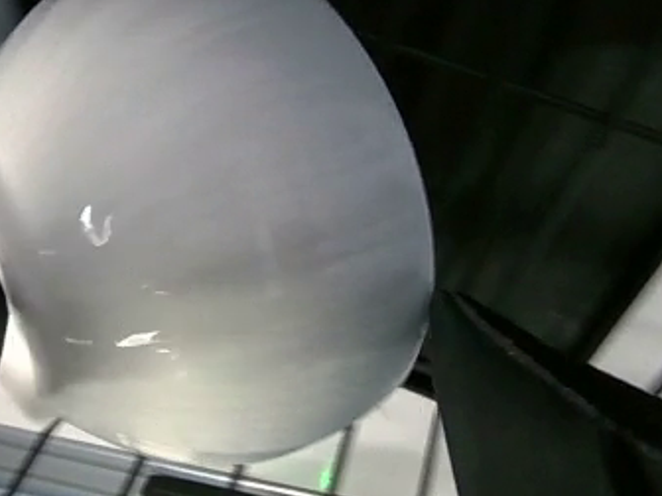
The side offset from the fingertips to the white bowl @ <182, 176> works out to 0.5 cm left.
